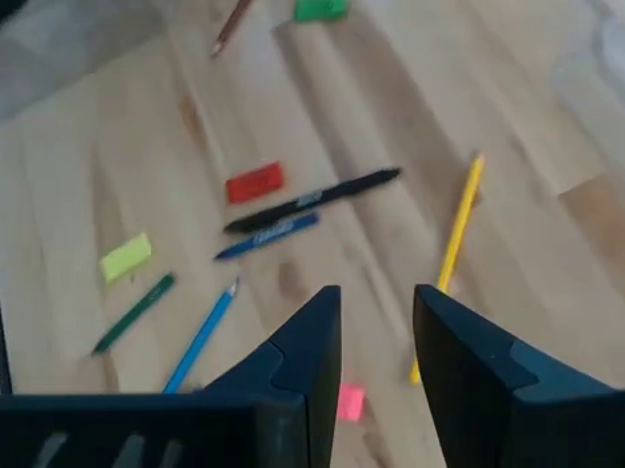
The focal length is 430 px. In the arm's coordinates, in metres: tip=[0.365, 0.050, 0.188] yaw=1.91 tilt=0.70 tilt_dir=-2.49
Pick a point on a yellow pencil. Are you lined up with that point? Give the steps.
Yellow pencil: pixel (468, 200)
Going straight down, the gripper lands at: (431, 342)
Error right in the picture ≈ 0.032 m
Error up in the picture ≈ 0.098 m
Picture right, in the arm's axes = (cos(yaw), sin(yaw)) = (cos(1.91), sin(1.91)) = (-0.333, 0.943)
Picture up, in the arm's axes = (-sin(yaw), cos(yaw)) = (-0.943, -0.333)
Move = error right * picture right + error up * picture up = 0.032 * (-0.333, 0.943) + 0.098 * (-0.943, -0.333) = (-0.103, -0.002) m
Goal = tip + move = (0.365, 0.050) + (-0.103, -0.002) = (0.262, 0.048) m
Distance to move = sqrt((-0.103)^2 + (-0.002)^2) = 0.103 m
Lined up (within 0.02 m)? 0.103 >= 0.02, so no
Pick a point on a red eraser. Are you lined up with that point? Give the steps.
Red eraser: pixel (254, 183)
Going straight down, the gripper lands at: (431, 342)
Error right in the picture ≈ -0.133 m
Error up in the picture ≈ 0.129 m
Picture right, in the arm's axes = (cos(yaw), sin(yaw)) = (cos(1.91), sin(1.91)) = (-0.333, 0.943)
Picture up, in the arm's axes = (-sin(yaw), cos(yaw)) = (-0.943, -0.333)
Move = error right * picture right + error up * picture up = -0.133 * (-0.333, 0.943) + 0.129 * (-0.943, -0.333) = (-0.077, -0.168) m
Goal = tip + move = (0.365, 0.050) + (-0.077, -0.168) = (0.288, -0.118) m
Distance to move = sqrt((-0.077)^2 + (-0.168)^2) = 0.185 m
Lined up (within 0.02 m)? 0.185 >= 0.02, so no
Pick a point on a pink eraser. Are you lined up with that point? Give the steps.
Pink eraser: pixel (351, 392)
Going straight down, the gripper lands at: (431, 342)
Error right in the picture ≈ -0.055 m
Error up in the picture ≈ -0.033 m
Picture right, in the arm's axes = (cos(yaw), sin(yaw)) = (cos(1.91), sin(1.91)) = (-0.333, 0.943)
Picture up, in the arm's axes = (-sin(yaw), cos(yaw)) = (-0.943, -0.333)
Move = error right * picture right + error up * picture up = -0.055 * (-0.333, 0.943) + (-0.033) * (-0.943, -0.333) = (0.049, -0.041) m
Goal = tip + move = (0.365, 0.050) + (0.049, -0.041) = (0.414, 0.009) m
Distance to move = sqrt(0.049^2 + (-0.041)^2) = 0.064 m
Lined up (within 0.02 m)? 0.064 >= 0.02, so no
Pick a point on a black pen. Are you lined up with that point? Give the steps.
Black pen: pixel (245, 226)
Going straight down, the gripper lands at: (431, 342)
Error right in the picture ≈ -0.139 m
Error up in the picture ≈ 0.091 m
Picture right, in the arm's axes = (cos(yaw), sin(yaw)) = (cos(1.91), sin(1.91)) = (-0.333, 0.943)
Picture up, in the arm's axes = (-sin(yaw), cos(yaw)) = (-0.943, -0.333)
Move = error right * picture right + error up * picture up = -0.139 * (-0.333, 0.943) + 0.091 * (-0.943, -0.333) = (-0.040, -0.161) m
Goal = tip + move = (0.365, 0.050) + (-0.040, -0.161) = (0.325, -0.111) m
Distance to move = sqrt((-0.040)^2 + (-0.161)^2) = 0.166 m
Lined up (within 0.02 m)? 0.166 >= 0.02, so no
